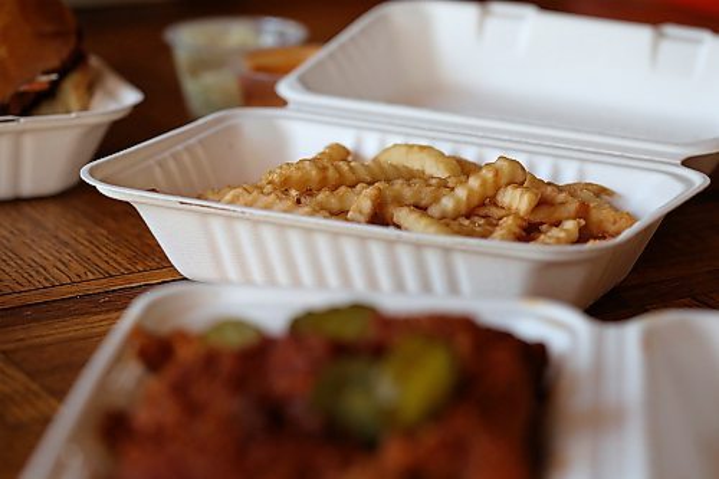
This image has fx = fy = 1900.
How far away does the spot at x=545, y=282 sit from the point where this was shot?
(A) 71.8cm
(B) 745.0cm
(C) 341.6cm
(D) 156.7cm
(A) 71.8cm
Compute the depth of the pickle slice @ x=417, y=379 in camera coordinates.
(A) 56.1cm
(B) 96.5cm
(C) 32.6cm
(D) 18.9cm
(A) 56.1cm
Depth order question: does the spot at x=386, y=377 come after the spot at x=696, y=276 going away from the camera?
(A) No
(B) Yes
(A) No
